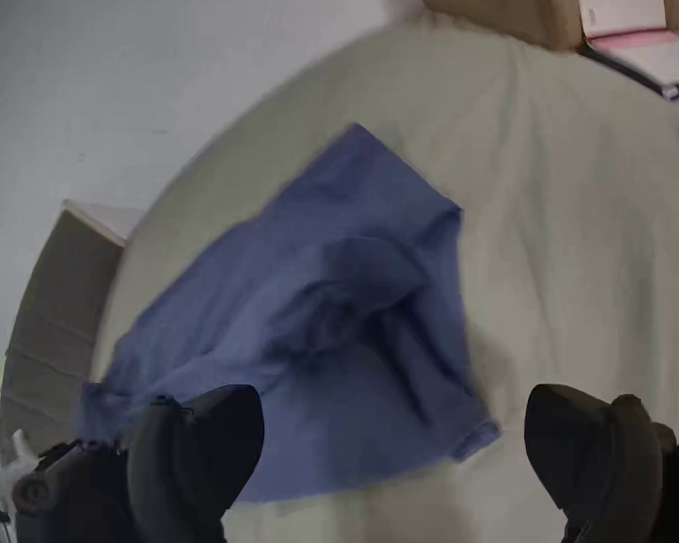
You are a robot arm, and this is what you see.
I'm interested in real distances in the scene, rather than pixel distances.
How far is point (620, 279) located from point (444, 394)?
About 5.3 inches
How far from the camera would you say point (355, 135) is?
About 12.2 inches
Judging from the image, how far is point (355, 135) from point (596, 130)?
About 10.2 inches
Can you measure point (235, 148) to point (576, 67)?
About 25.6 inches
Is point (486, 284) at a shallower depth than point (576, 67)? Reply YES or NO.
YES
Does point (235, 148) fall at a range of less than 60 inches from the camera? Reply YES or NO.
YES
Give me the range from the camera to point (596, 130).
About 6.3 inches
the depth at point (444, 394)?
About 6.1 inches
